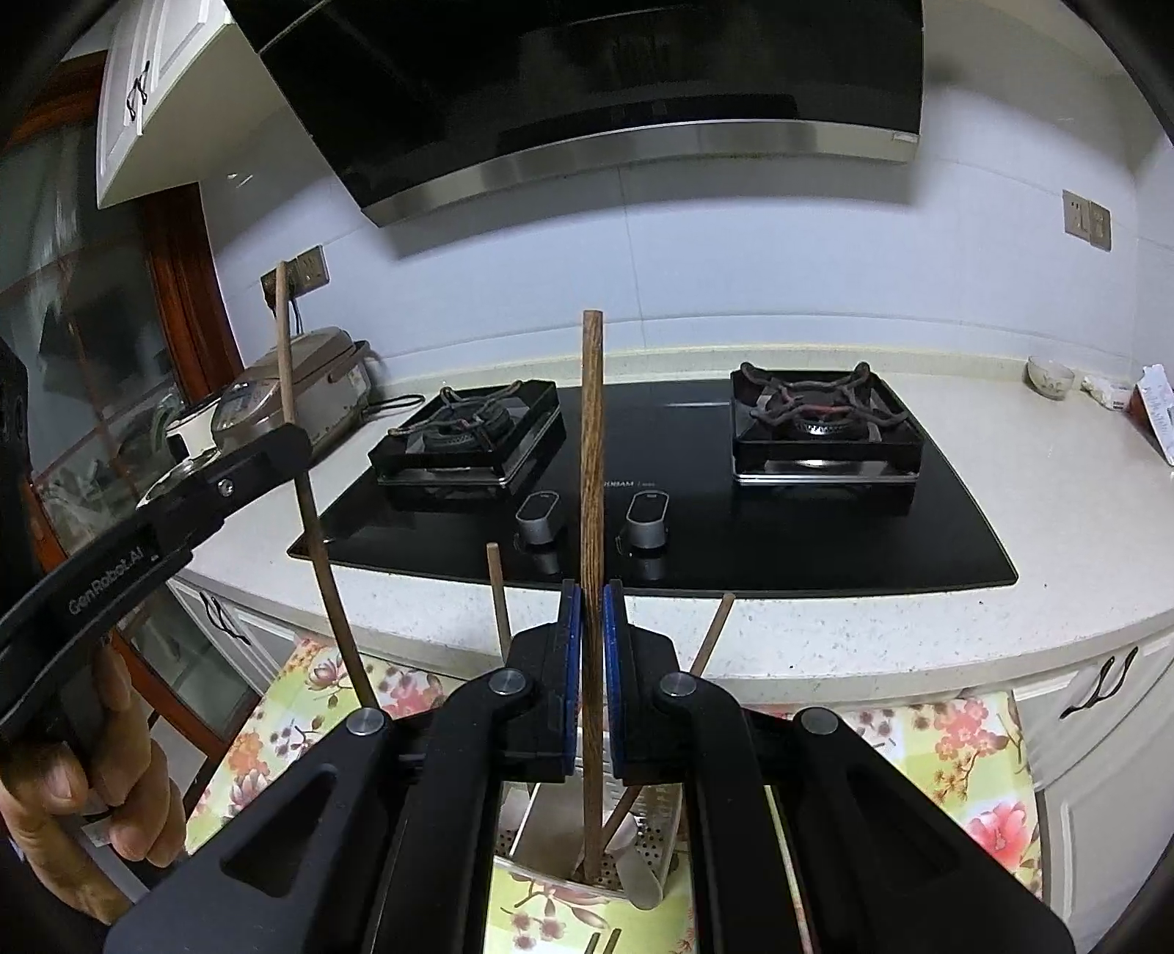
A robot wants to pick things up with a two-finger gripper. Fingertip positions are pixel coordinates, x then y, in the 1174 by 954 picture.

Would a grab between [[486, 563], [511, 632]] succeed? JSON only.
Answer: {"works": true}

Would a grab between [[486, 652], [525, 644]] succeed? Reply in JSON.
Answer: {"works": false, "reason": "misses"}

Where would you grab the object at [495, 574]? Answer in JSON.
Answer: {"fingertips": [[485, 596], [522, 589]]}

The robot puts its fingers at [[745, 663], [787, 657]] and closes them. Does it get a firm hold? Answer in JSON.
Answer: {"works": false, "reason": "misses"}

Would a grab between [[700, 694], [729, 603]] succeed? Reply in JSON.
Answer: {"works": true}

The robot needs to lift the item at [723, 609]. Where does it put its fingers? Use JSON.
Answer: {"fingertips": [[696, 640], [737, 652]]}

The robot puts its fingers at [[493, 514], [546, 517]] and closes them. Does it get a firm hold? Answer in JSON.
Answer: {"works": false, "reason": "finger_hits_object"}

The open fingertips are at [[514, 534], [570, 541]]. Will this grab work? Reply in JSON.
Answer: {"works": true}

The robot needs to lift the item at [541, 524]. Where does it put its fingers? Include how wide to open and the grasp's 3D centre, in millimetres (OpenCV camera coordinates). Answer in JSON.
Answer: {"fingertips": [[503, 550], [586, 513]], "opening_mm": 88, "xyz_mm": [-42, 44, 428]}

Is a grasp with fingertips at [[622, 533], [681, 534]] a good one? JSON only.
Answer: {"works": true}

